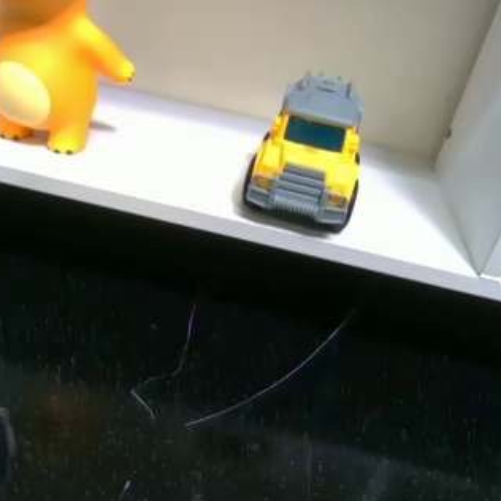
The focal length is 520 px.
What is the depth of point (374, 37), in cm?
40.0
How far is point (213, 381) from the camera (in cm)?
32.0
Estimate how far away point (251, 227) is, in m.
0.296
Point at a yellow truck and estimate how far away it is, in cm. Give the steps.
Location: (298, 187)
Opposite edges: (266, 136), (358, 160)
Size in the image = √((358 − 266)² + (160 − 136)²) = 95 px
True size ≈ 5.2 cm
Distance from the camera = focal length × true size / size in the image = 520 × 5.2 / 95 = 28.5 cm
